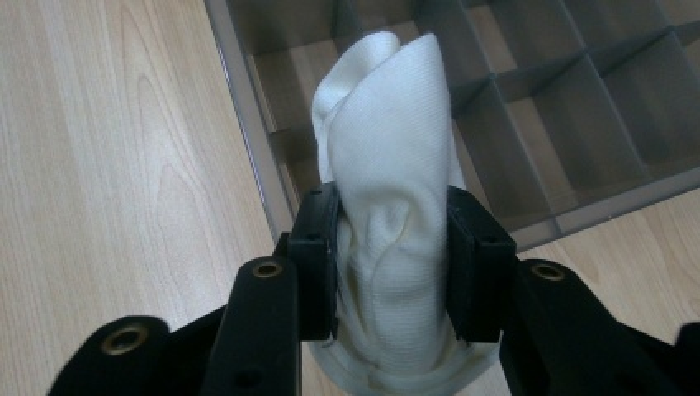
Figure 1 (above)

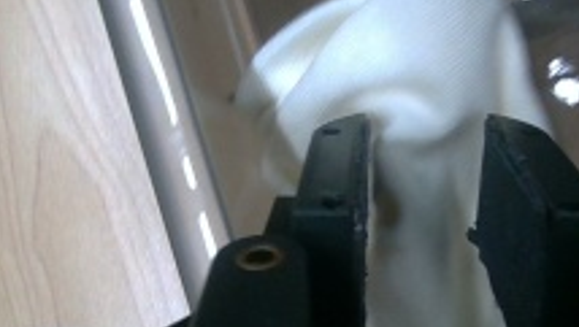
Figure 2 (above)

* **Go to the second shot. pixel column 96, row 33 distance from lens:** 7 inches.
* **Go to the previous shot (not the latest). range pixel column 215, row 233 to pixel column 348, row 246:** 5 inches.
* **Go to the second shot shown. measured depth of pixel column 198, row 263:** 3 inches.
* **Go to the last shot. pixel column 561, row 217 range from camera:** 3 inches.
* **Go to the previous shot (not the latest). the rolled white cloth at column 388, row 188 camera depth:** 4 inches.
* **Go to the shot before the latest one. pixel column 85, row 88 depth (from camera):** 8 inches.
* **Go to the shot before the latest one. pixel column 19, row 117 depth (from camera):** 8 inches.
